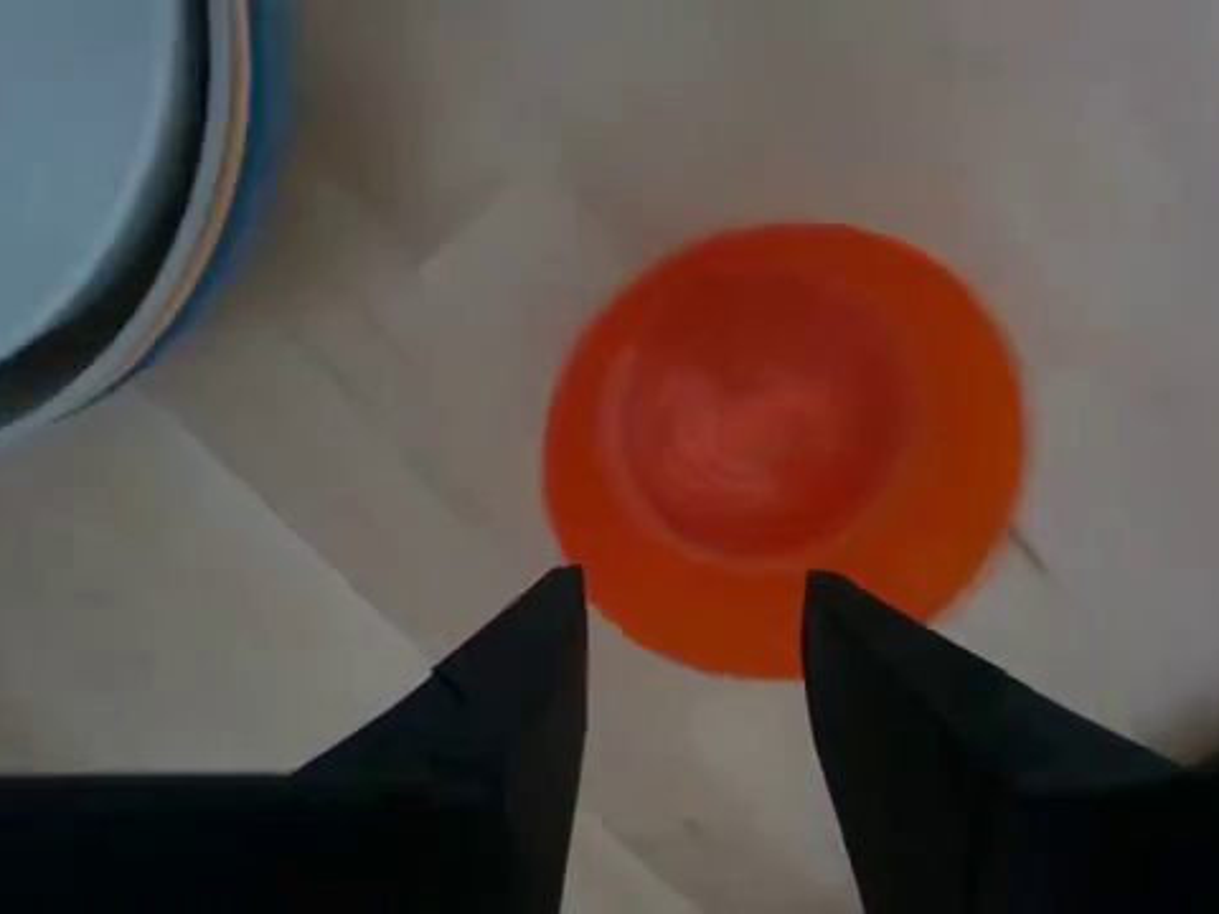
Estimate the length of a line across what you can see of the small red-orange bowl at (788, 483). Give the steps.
True size ≈ 14.1 cm
Opposite edges: (560, 541), (1006, 344)
Apparent size = √((1006 - 560)² + (541 - 344)²) = 488 px
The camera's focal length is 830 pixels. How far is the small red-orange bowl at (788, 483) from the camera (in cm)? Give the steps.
Distance from the camera = focal length × true size / apparent size = 830 × 14.1 / 488 = 24.0 cm
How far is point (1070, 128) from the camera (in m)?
0.219
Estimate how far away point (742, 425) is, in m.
0.244
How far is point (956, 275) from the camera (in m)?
0.231
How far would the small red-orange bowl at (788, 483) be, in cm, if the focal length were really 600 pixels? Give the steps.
Distance from the camera = focal length × true size / apparent size = 600 × 14.1 / 488 = 17.3 cm
